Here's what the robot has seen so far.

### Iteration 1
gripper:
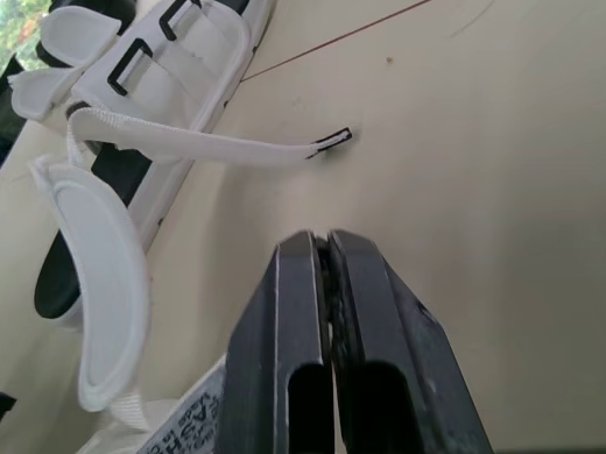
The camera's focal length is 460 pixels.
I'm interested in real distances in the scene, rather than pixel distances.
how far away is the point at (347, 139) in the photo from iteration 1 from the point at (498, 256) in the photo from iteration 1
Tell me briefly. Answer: roughly 9.0 centimetres

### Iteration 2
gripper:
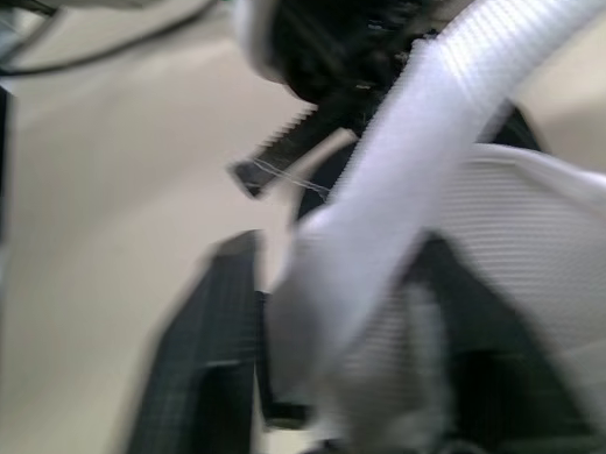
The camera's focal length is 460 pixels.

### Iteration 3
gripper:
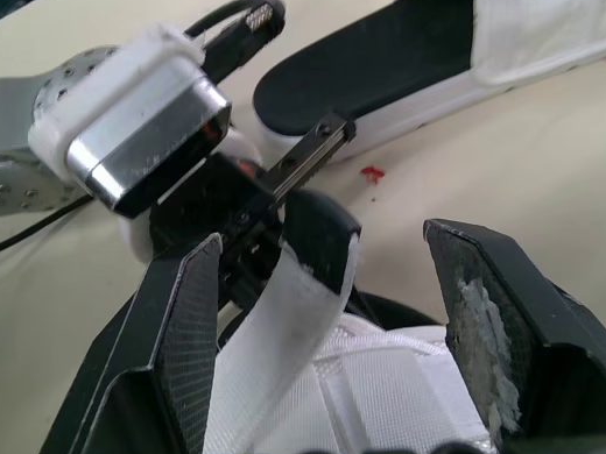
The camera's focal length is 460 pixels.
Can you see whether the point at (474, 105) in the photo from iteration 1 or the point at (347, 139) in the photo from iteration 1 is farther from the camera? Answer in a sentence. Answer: I think the point at (347, 139) in the photo from iteration 1.
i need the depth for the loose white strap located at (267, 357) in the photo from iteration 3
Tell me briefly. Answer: 13.4 centimetres, roughly.
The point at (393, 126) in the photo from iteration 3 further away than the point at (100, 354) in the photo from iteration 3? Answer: yes
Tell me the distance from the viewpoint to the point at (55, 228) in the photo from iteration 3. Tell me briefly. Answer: 26.8 centimetres or so.
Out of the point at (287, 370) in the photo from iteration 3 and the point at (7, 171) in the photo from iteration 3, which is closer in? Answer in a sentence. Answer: The point at (287, 370) in the photo from iteration 3 is nearer the lens.
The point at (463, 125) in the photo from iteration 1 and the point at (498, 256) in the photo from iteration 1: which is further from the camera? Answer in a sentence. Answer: The point at (463, 125) in the photo from iteration 1 is the farther one.
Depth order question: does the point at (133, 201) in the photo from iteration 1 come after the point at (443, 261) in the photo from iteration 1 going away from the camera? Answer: yes
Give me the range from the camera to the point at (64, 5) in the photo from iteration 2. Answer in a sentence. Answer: The camera is 17.9 centimetres from the point at (64, 5) in the photo from iteration 2.
